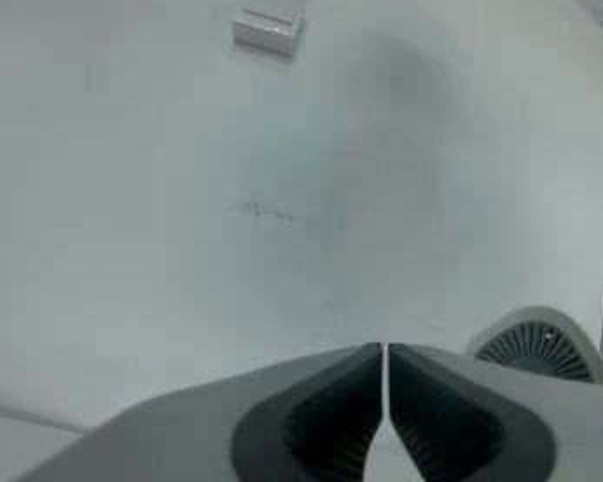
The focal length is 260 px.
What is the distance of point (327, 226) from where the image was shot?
341 mm

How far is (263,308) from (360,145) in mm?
250

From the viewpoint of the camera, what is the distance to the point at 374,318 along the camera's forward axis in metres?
0.342

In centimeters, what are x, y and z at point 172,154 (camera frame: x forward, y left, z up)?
(32.5, 16.4, 10.2)

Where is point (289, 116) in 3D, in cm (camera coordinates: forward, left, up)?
(34.0, 2.3, 16.6)

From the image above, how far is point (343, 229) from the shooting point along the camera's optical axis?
13.48 inches

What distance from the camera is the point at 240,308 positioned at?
1.071ft

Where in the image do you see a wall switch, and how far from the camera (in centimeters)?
(268,28), 30.3 centimeters

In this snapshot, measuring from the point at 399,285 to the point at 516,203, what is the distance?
0.980 ft

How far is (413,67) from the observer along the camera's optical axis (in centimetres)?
36.1

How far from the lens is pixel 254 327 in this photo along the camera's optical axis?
1.073 ft

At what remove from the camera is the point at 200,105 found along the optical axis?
329 mm

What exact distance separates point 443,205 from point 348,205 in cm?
15.4

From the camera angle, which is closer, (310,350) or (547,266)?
(310,350)

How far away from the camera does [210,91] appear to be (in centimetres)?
33.0

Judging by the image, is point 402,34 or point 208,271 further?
point 402,34

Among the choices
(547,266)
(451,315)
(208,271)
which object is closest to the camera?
(208,271)

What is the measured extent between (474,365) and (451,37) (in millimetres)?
583
